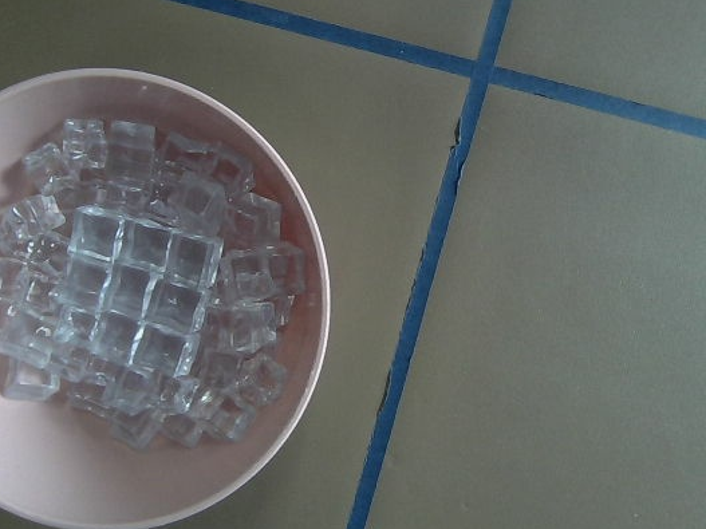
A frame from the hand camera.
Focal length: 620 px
Quick one: depth of the spot at pixel x=261, y=4 (cm)? Around 35.4 cm
What is the Euclidean distance between the spot at pixel x=362, y=39 and the spot at pixel x=180, y=423 (cm)? Around 23.4 cm
Check whether the camera can see a pink bowl. Yes
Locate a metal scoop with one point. Not in this picture
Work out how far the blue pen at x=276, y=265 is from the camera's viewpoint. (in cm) Not found
